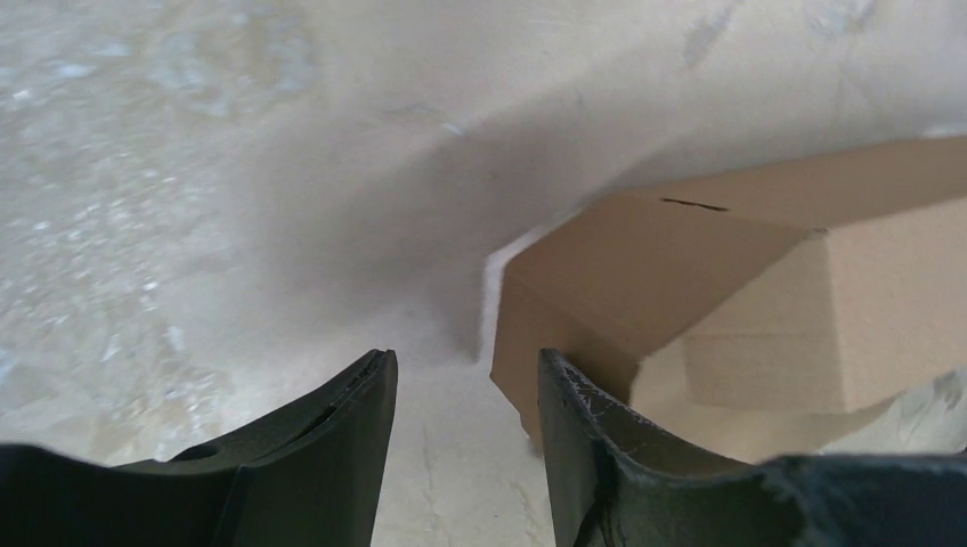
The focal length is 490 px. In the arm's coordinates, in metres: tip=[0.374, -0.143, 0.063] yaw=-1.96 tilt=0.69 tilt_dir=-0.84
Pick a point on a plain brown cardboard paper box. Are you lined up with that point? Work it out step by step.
Plain brown cardboard paper box: at (794, 259)
Spot straight below the gripper: (427, 315)
Gap right in the picture ~ 0.073 m
Gap up in the picture ~ 0.035 m
Picture right, in the arm's axes = (cos(yaw), sin(yaw)) = (cos(-1.96), sin(-1.96)) = (-0.379, -0.925)
Picture up, in the arm's axes = (-sin(yaw), cos(yaw)) = (0.925, -0.379)
Move = gap right * picture right + gap up * picture up = 0.073 * (-0.379, -0.925) + 0.035 * (0.925, -0.379) = (0.005, -0.081) m
Target = tip + move = (0.374, -0.143) + (0.005, -0.081) = (0.379, -0.224) m
Length of the move = sqrt(0.005**2 + (-0.081)**2) = 0.081 m
Lined up (within 0.02 m)? 0.081 >= 0.02, so no
